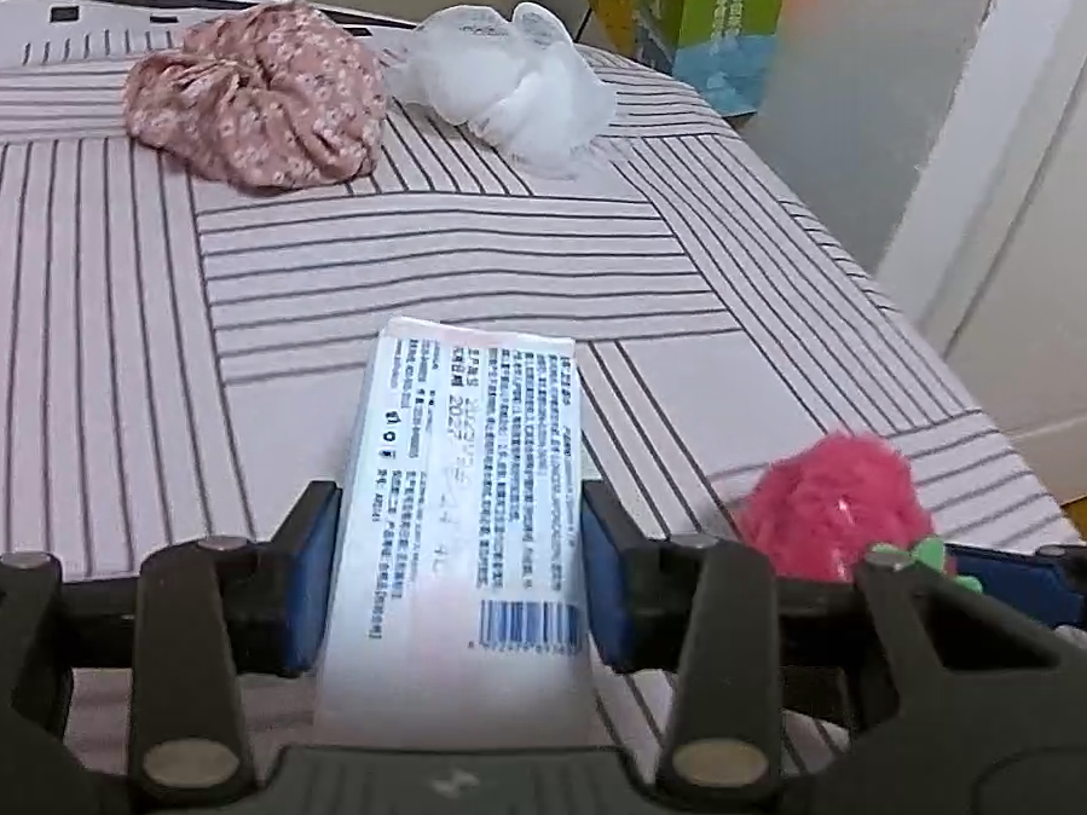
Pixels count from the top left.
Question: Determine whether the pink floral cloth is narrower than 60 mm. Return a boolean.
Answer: False

